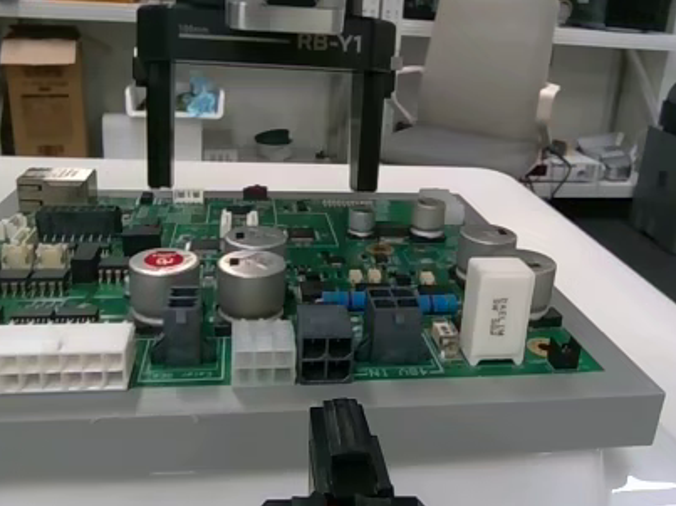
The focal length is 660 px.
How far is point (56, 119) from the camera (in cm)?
240.8
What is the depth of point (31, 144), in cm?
242.5
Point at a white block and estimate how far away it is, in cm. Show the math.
Location: (497, 312)
Edge pixels: (491, 359), (503, 258)
Size in pixels = √((503 − 491)² + (359 − 258)²) = 102 px
Real size ≈ 2.6 cm
Depth = focal length × real size ÷ size in pixels = 660 × 2.6 ÷ 102 = 16.8 cm
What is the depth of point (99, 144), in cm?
268.5
